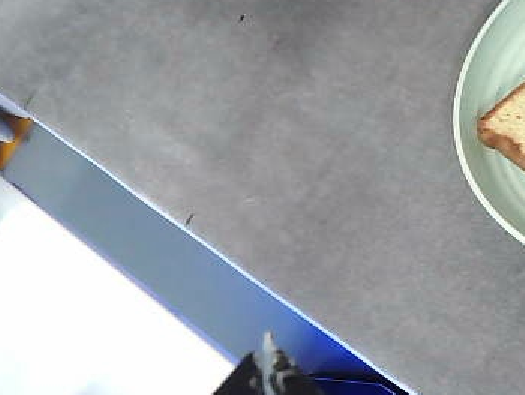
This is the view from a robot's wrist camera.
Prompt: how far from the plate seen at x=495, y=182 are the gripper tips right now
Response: Something like 10.5 in.

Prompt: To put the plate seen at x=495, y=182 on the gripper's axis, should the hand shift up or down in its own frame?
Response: You'd move down.

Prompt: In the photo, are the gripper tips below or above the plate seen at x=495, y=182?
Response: In the photo, the gripper tips are below the plate seen at x=495, y=182.

